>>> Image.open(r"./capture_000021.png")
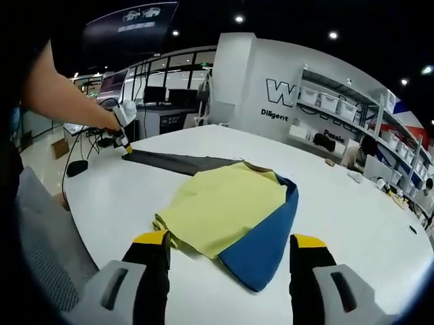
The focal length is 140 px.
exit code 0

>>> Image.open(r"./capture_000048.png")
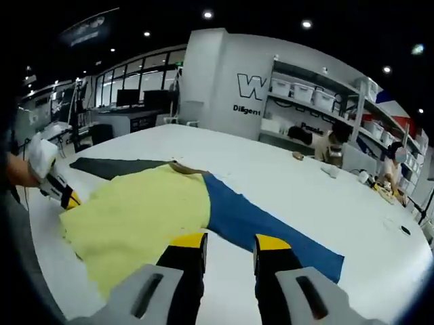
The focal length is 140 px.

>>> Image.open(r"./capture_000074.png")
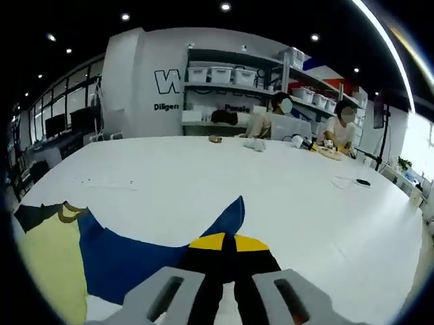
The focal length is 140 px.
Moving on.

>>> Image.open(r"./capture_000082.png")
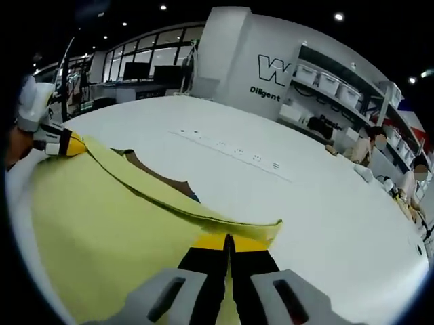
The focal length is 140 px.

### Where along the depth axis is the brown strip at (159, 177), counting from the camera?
It's roughly 0.17 metres from the lens.

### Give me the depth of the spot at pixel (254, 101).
Depth: 2.19 metres.

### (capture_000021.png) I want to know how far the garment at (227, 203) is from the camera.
The depth is 0.31 metres.

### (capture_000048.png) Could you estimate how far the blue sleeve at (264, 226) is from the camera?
I'd say 0.28 metres.

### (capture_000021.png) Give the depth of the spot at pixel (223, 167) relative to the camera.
Its depth is about 0.48 metres.

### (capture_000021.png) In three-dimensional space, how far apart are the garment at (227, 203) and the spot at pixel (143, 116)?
Somewhere around 2.39 metres.

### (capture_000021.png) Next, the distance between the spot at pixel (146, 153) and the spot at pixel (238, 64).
Approximately 2.49 metres.

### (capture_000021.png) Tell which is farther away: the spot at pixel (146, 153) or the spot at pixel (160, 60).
It's the spot at pixel (160, 60).

